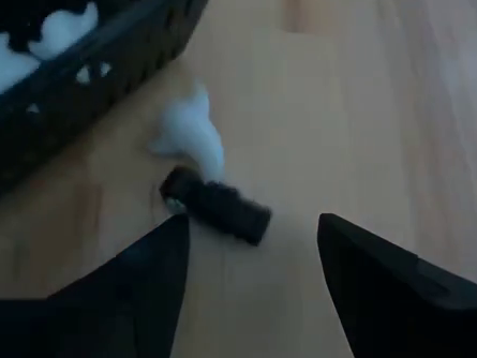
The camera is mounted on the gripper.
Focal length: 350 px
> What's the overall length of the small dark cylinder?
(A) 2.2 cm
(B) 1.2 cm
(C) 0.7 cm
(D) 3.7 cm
D
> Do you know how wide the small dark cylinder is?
1.5 cm
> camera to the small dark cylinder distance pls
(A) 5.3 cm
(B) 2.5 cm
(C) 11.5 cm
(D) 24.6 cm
C
